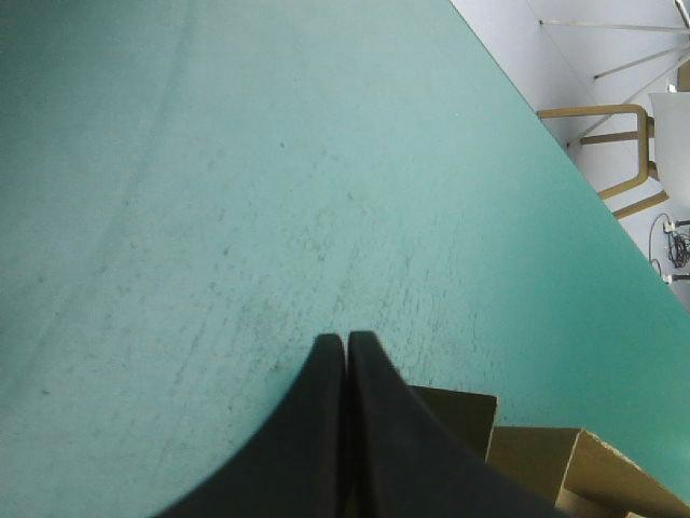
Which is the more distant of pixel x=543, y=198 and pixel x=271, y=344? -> pixel x=543, y=198
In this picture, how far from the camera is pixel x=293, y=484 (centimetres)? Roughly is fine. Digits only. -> 7
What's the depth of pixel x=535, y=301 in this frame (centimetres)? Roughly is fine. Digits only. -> 56
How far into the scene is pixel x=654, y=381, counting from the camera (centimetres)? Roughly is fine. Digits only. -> 75
